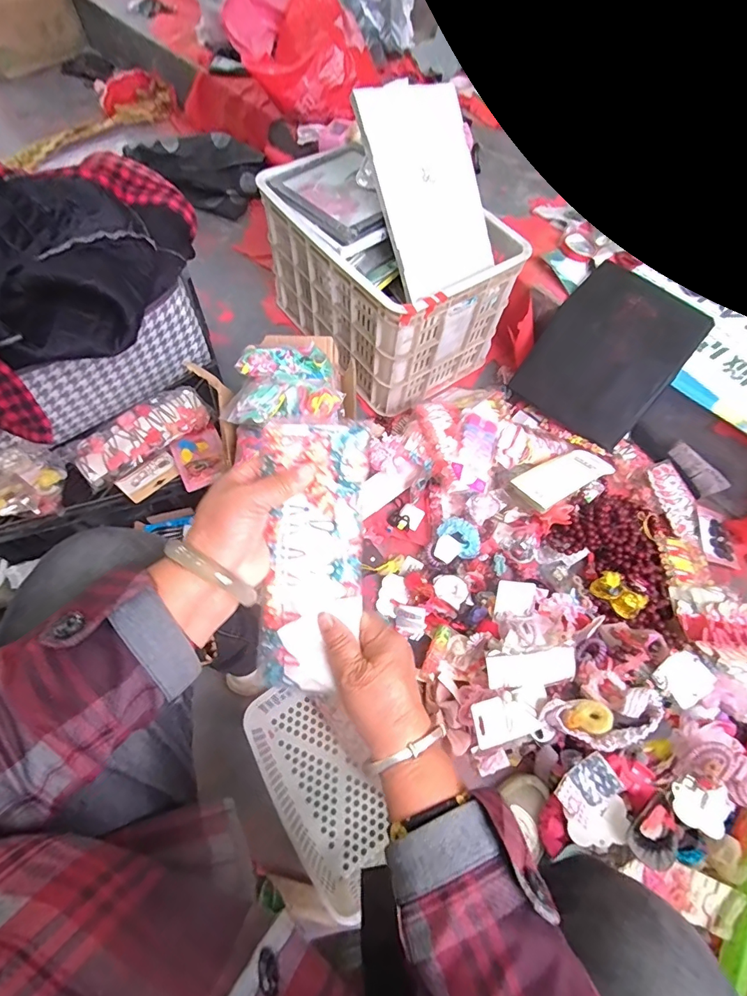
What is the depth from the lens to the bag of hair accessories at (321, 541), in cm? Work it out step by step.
Edges: (314, 424), (306, 692)
Real span parallel to the image plane ≈ 21.5 cm
Apparent span = √((314 − 306)² + (692 − 424)²) = 268 px
Focal length ≈ 440 px
Depth = focal length × real span / apparent span = 440 × 21.5 / 268 = 35.3 cm
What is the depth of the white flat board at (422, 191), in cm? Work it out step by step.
Edges: (397, 80), (444, 291)
Real span parallel to the image plane ≈ 40.3 cm
Apparent span = √((444 − 397)² + (291 − 80)²) = 216 px
Depth = focal length × real span / apparent span = 440 × 40.3 / 216 = 82.1 cm
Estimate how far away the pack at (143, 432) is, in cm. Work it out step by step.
Edges: (78, 470), (200, 399)
Real span parallel to the image plane ≈ 23.1 cm
Apparent span = √((200 − 78)² + (470 − 399)²) = 141 px
Depth = focal length × real span / apparent span = 440 × 23.1 / 141 = 72.1 cm
